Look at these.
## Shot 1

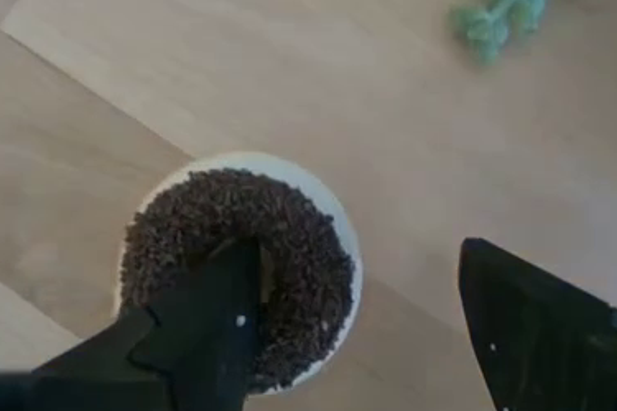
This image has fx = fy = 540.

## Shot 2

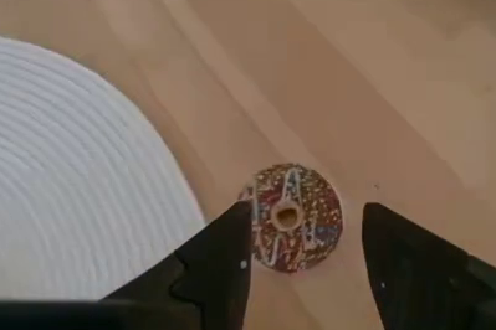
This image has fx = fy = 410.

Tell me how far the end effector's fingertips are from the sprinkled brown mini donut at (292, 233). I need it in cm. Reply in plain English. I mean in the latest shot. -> Distance from the fingertips to the sprinkled brown mini donut at (292, 233): 6.6 cm.
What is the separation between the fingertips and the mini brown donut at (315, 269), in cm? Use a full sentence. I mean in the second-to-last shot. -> The distance from the fingertips to the mini brown donut at (315, 269) is 1.2 cm.
